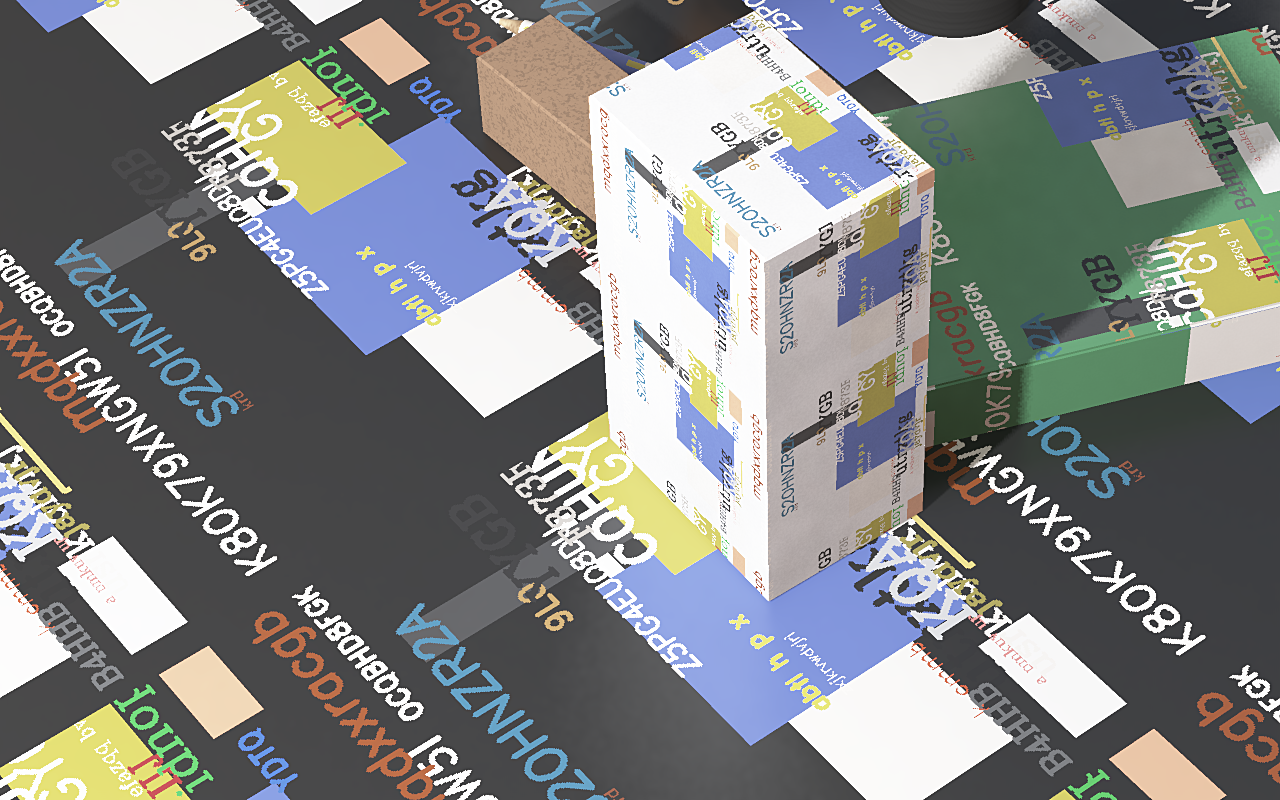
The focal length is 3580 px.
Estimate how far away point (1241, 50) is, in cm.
129.6
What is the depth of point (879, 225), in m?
1.076
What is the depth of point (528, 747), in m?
1.135
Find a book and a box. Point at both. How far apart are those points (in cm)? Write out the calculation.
Book: at (1100, 232), depth ≈ 123.7 cm
Box: at (764, 300), depth ≈ 106.4 cm
Gap in the image plane ≈ 12.5 cm
Depth gap = 123.7 - 106.4 = 17.3 cm
Straight-line distance = √(gap in the image plane² + depth gap²) = √(12.5² + 17.3²) = 21.3 cm
